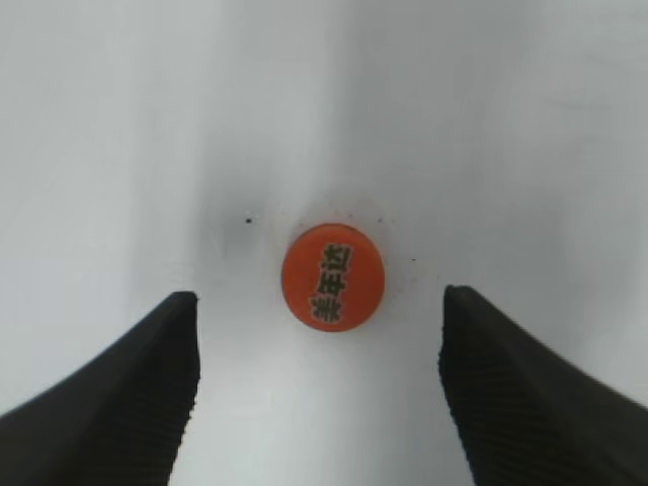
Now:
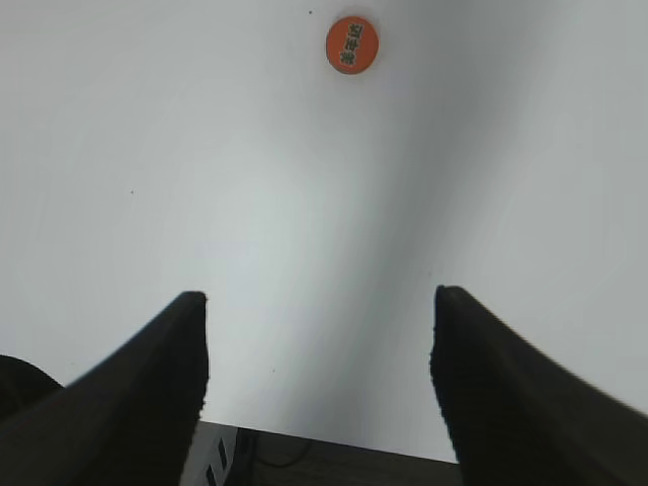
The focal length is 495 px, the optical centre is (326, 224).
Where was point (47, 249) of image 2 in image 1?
out of view
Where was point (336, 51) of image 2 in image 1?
[303, 297]
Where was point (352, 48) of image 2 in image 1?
[334, 290]
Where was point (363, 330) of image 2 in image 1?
out of view
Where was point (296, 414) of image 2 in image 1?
out of view
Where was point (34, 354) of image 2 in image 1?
out of view
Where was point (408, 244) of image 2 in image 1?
out of view
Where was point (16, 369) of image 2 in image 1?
out of view
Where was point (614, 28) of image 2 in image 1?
out of view
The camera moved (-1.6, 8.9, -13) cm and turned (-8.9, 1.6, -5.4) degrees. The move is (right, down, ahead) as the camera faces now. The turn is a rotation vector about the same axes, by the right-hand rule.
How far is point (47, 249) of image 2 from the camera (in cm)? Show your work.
Same point in image 1: out of view, so can't triangulate
Depth ≈ 31.4 cm
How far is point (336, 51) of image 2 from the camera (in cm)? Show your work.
Same point in image 1: (303, 297)
Lens distortion: small
Corrected for the turn = (303, 297) rotated by (8.9, -1.6, 5.4) degrees = (286, 217)
Shift in y = 217 - 51 = 166 px
Pixels from centre = 217 - 224 = -7 px
Depth = (focal length × move down - pixels from centre × move ahead) / shift = (495 × 8.9 - (-7) × (-13)) / 166 = (4405.5 - 91) / 166 = 4314.5 / 166 = 26.0 cm
